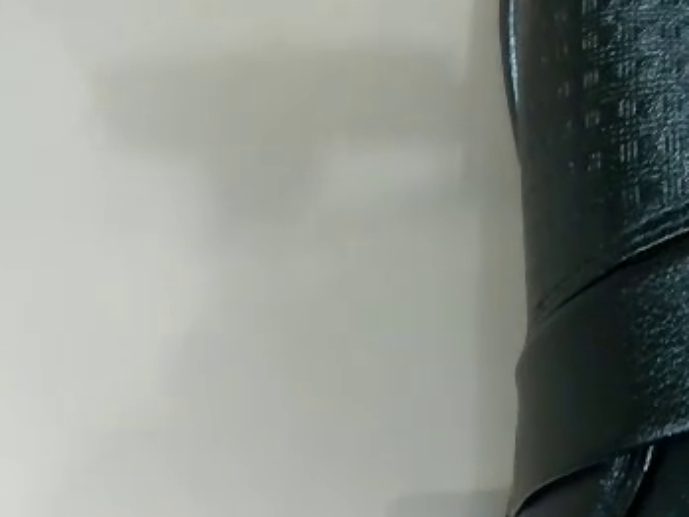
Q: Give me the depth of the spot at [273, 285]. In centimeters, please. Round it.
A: Roughly 16 cm.
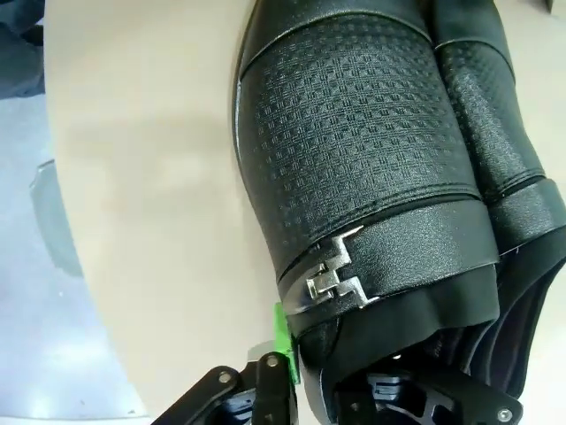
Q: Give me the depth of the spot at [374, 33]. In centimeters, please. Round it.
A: Roughly 10 cm.
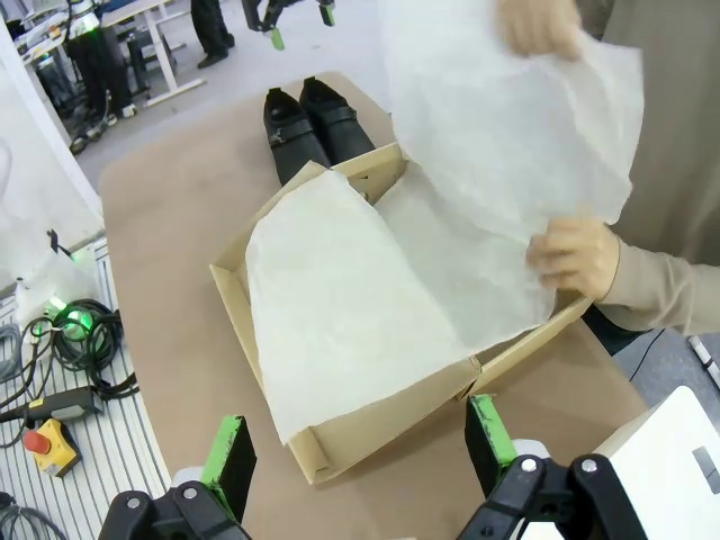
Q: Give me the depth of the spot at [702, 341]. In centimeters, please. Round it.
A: Roughly 94 cm.
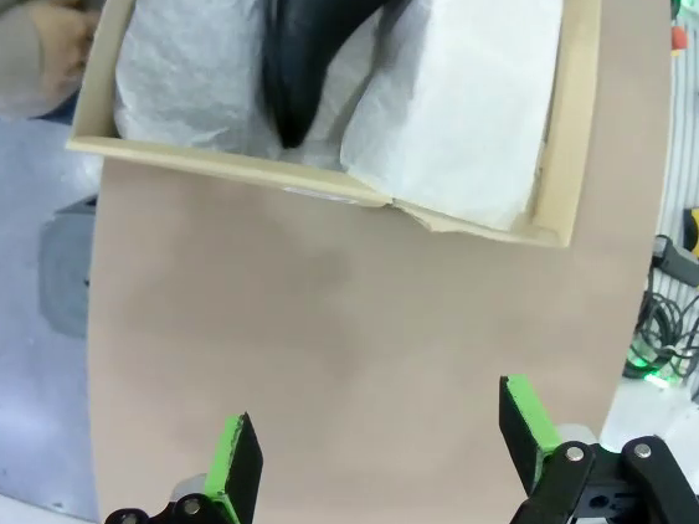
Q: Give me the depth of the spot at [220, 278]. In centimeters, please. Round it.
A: Roughly 38 cm.
